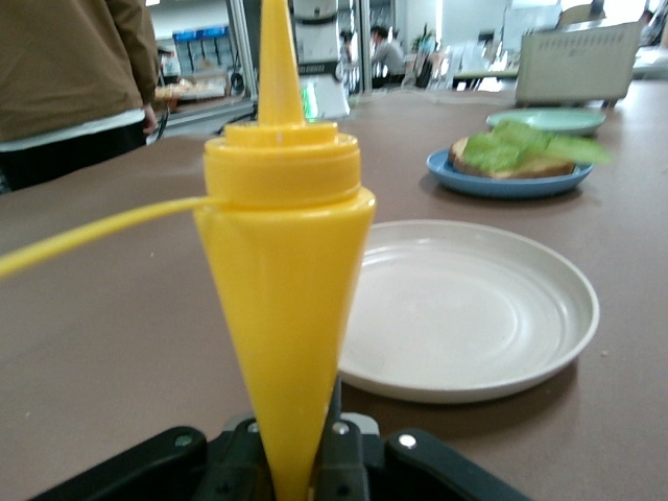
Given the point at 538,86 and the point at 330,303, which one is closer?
the point at 330,303

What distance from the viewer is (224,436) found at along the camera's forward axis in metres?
0.11

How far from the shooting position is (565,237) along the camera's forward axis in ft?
1.19

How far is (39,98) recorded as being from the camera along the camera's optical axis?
86.2cm

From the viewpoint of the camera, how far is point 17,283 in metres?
0.36

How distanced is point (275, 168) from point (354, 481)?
7.1cm

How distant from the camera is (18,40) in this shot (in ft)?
2.74

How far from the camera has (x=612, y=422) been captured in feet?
0.61

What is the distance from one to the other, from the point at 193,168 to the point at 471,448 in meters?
0.69

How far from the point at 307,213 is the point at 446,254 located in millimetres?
257

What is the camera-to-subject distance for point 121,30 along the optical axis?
0.94 m

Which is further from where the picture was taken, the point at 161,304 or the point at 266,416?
the point at 161,304

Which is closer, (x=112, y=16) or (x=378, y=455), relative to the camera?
(x=378, y=455)

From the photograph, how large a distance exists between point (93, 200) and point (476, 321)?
560mm

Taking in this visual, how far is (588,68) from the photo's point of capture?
0.94 metres

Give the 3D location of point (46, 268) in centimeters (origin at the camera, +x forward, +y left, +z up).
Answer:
(38.6, 28.0, -1.6)

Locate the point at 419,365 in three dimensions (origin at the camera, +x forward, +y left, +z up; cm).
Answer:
(22.1, -4.5, -6.2)

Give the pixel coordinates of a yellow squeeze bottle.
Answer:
(284,303)
